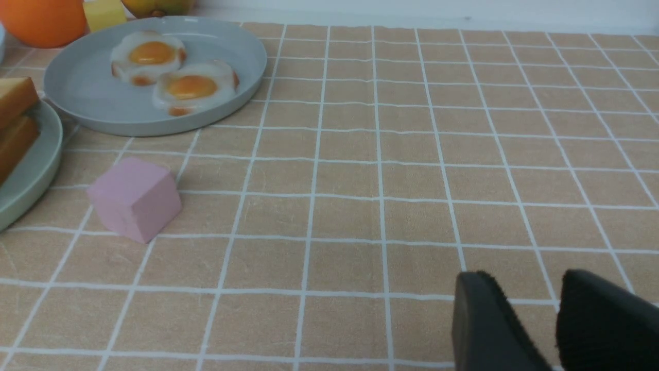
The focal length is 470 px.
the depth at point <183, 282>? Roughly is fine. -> 11 inches.
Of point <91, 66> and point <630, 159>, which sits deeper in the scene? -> Point <91, 66>.
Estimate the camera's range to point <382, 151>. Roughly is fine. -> 14 inches.
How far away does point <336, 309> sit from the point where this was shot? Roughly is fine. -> 10 inches.
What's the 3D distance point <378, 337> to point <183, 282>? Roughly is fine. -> 5 inches.
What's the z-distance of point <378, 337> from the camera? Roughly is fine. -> 10 inches.
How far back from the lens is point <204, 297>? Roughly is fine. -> 10 inches.
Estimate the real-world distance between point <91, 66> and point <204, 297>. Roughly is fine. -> 11 inches.
